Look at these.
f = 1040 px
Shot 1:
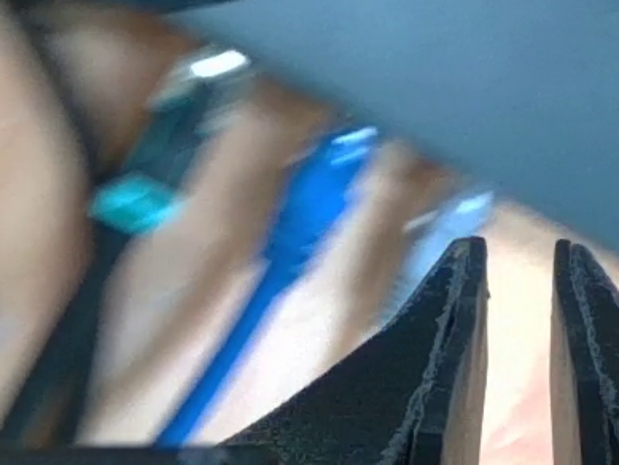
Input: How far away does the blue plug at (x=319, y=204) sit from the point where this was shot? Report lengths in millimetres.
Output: 206
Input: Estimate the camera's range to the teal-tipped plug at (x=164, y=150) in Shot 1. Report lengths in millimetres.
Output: 198
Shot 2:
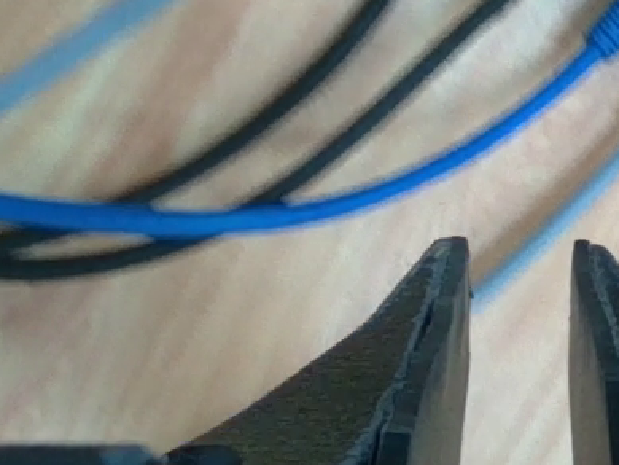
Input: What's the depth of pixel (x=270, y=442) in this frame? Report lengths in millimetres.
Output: 82
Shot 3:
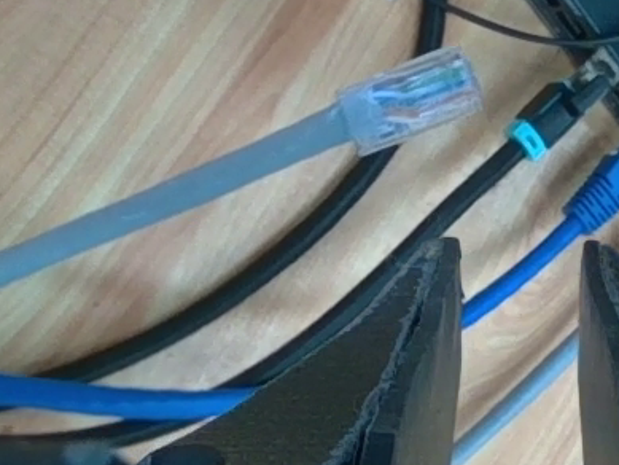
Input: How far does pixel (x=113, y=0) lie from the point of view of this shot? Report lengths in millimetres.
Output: 258
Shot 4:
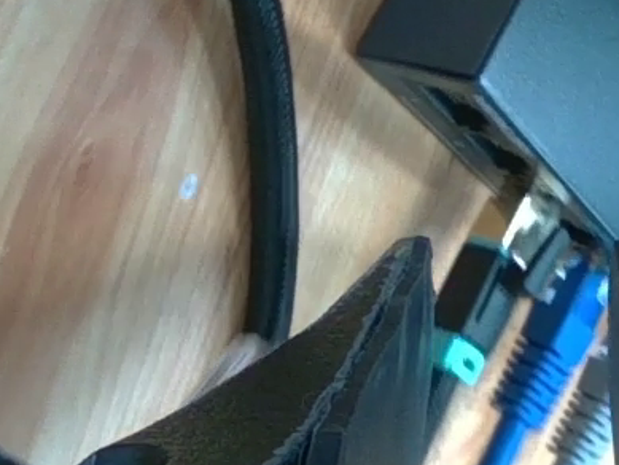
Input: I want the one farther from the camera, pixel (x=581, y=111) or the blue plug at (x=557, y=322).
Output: blue plug at (x=557, y=322)
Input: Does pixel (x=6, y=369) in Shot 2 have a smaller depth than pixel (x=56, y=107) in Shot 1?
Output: No
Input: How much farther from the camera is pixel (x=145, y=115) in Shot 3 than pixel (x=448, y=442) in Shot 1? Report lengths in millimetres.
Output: 183
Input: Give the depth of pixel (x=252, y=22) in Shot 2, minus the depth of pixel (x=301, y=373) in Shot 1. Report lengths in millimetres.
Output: 52
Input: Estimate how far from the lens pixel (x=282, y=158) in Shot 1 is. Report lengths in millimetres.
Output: 215
